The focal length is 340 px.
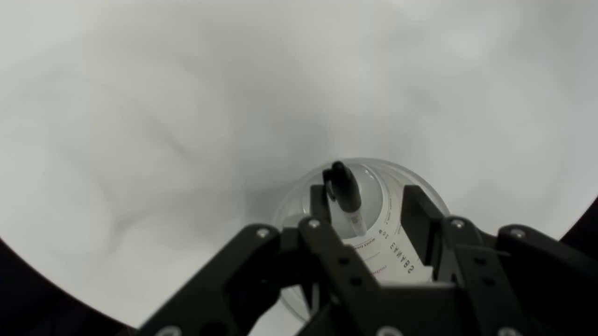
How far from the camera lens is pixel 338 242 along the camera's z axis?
0.11m

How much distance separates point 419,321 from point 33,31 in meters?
0.32

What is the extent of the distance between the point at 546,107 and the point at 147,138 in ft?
1.01

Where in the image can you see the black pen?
(345, 189)

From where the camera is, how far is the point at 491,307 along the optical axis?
3.02 inches

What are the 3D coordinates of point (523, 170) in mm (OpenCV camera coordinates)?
(174, 1, 270)

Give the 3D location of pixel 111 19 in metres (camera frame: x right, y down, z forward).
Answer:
(-0.143, -0.113, 0.258)

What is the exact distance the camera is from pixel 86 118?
268 mm

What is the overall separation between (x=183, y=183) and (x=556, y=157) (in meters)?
0.29

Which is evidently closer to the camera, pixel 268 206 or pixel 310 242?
pixel 310 242

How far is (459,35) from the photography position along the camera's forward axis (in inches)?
10.01

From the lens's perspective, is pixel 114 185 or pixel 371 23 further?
pixel 114 185

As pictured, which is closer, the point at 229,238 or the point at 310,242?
the point at 310,242

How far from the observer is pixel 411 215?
15.5 cm

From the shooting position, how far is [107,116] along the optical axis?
10.55 inches

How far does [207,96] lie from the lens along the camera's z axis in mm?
264

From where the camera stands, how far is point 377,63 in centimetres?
25.8

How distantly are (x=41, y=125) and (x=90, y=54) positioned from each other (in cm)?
7.0
